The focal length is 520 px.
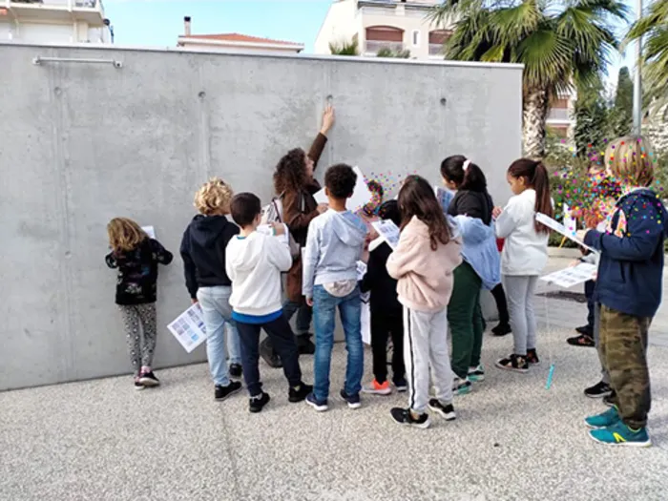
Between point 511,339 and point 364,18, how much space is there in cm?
4176

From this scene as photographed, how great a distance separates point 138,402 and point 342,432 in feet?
5.73

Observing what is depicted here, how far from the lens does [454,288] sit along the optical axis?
13.5 ft

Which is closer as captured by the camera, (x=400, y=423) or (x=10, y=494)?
(x=10, y=494)

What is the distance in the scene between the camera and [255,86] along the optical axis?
16.5 feet

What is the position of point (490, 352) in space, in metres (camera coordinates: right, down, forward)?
(1.56, 1.02, 5.18)

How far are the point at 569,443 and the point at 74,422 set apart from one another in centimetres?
344

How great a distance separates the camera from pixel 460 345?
411cm

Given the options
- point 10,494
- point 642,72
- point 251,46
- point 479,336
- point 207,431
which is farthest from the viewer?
point 251,46

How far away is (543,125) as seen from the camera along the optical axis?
1249 centimetres

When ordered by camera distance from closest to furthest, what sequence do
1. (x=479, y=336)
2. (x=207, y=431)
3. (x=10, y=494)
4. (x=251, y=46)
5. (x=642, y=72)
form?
(x=10, y=494) < (x=207, y=431) < (x=479, y=336) < (x=642, y=72) < (x=251, y=46)

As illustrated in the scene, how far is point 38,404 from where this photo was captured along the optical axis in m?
4.21

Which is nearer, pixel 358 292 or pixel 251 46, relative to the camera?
pixel 358 292

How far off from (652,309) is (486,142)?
10.4ft

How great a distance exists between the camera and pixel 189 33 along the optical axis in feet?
124

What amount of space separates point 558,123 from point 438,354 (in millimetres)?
44745

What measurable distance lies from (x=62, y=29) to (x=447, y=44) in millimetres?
34368

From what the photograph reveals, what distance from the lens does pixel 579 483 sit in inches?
112

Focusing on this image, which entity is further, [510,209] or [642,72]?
[642,72]

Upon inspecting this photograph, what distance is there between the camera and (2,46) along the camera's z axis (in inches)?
171

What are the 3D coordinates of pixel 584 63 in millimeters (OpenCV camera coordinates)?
(5393, -4027, 11203)

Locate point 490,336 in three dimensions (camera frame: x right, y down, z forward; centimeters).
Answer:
(172, 94, 572)

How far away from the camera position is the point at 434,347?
141 inches
